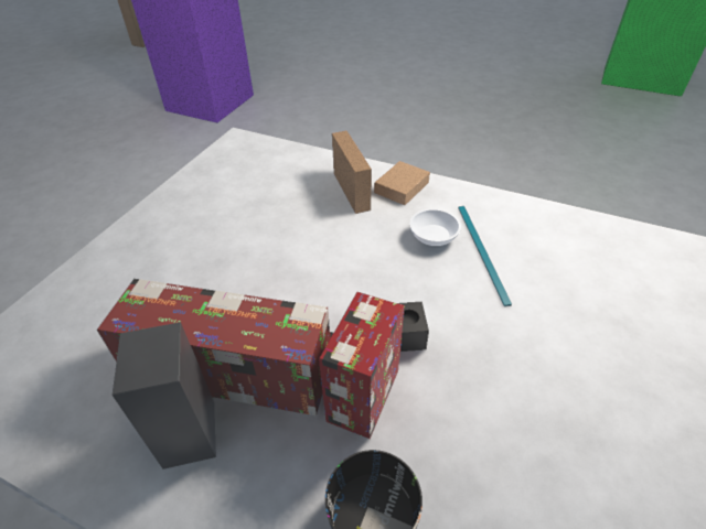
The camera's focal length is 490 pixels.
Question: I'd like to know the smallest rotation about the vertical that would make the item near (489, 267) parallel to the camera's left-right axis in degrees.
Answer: 82°.

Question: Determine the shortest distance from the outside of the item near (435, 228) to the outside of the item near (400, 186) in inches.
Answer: 2 in.

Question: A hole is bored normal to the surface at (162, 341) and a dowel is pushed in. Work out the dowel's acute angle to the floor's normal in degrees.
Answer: 0°.

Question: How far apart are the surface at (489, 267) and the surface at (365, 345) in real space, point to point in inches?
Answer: 13 in.

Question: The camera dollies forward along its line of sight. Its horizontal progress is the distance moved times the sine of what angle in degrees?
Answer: 46°.

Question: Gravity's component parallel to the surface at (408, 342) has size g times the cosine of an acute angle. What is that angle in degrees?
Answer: 0°.

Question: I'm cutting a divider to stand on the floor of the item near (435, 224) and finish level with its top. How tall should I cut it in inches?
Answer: 1 in.

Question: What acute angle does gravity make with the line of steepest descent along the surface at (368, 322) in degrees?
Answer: 90°.

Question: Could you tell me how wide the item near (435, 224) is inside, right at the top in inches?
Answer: 3 in.

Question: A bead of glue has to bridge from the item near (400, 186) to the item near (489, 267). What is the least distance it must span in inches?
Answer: 3 in.

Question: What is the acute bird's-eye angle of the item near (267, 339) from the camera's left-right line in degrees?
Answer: 12°.

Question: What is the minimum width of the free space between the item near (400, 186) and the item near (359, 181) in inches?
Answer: 1 in.

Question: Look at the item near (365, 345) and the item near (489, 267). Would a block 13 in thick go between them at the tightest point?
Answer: No.

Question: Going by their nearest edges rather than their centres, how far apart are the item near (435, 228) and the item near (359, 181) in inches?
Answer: 3 in.

